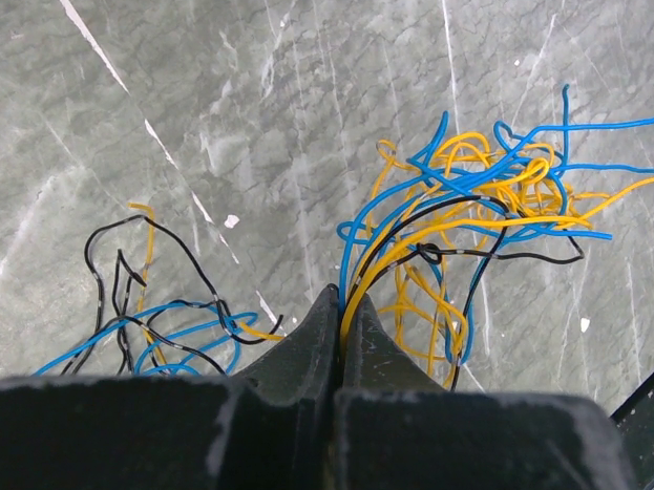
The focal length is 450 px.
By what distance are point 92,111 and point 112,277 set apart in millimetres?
76

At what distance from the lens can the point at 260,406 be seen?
4.1 centimetres

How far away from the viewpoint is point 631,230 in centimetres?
30.8

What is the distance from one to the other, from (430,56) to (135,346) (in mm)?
223

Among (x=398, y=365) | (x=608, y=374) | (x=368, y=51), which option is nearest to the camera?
(x=398, y=365)

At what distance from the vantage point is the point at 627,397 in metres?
0.312

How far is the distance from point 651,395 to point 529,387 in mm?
116

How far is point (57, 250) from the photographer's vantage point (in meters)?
0.214

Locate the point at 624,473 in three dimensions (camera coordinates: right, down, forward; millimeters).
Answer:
(21, 16, 29)

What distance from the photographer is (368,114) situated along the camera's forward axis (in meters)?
0.252

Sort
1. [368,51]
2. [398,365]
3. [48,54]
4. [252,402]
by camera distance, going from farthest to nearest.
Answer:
[368,51] → [48,54] → [398,365] → [252,402]

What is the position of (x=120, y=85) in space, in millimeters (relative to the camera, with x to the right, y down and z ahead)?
(-95, -74, 219)

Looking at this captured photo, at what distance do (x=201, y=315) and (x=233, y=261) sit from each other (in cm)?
3.1

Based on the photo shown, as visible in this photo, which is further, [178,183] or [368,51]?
[368,51]

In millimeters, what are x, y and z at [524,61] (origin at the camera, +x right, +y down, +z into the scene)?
(127, -118, 279)

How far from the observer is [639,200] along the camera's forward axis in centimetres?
30.9

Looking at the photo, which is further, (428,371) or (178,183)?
(428,371)

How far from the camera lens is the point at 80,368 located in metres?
0.217

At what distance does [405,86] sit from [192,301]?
0.165 m

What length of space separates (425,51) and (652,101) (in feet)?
0.620

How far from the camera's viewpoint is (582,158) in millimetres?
294

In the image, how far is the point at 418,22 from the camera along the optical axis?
0.848ft

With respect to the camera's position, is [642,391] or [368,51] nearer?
[368,51]
